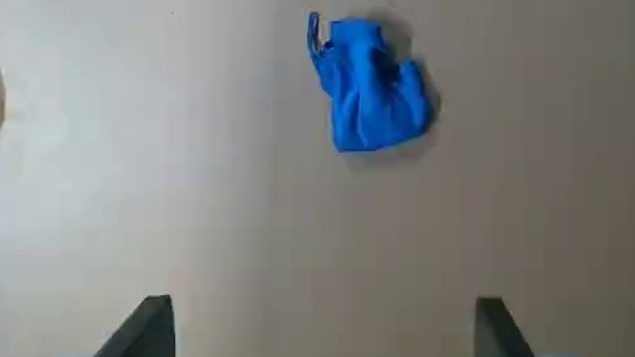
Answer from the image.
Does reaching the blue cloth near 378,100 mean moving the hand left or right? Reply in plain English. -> Relative to the end effector, the blue cloth near 378,100 falls on the right.
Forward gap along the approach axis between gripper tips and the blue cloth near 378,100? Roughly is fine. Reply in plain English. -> Looking down the gripper's axis, the fingertips are behind the blue cloth near 378,100 by 38cm.
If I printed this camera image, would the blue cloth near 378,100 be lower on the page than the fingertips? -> No.
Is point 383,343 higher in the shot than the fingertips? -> No.
